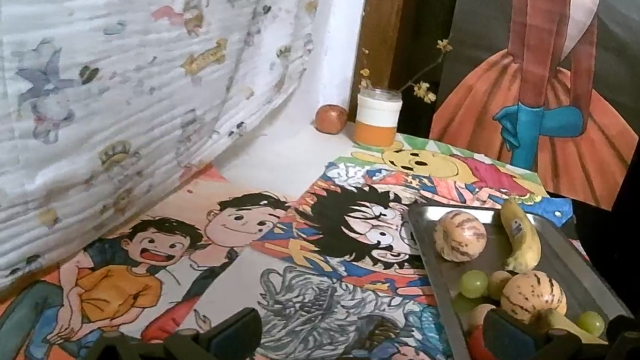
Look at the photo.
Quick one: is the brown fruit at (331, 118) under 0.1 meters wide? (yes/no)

Yes.

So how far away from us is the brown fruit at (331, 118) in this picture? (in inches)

Approximately 26.2 inches.

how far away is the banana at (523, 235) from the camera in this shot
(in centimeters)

Approximately 35.2 centimeters.

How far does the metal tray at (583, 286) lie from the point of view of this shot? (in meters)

Approximately 0.327 meters.

